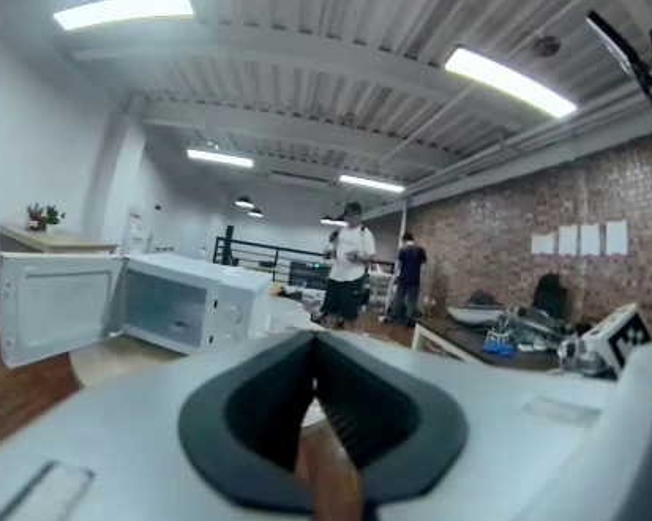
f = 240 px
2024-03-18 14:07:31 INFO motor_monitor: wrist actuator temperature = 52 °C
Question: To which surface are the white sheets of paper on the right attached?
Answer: The brick wall

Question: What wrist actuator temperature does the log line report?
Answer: 52 °C

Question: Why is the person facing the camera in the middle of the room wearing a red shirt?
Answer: The shirt worn by that person is white, not red.

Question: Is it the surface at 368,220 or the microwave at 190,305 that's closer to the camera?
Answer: the microwave at 190,305

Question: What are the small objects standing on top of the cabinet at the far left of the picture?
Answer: Small potted plants

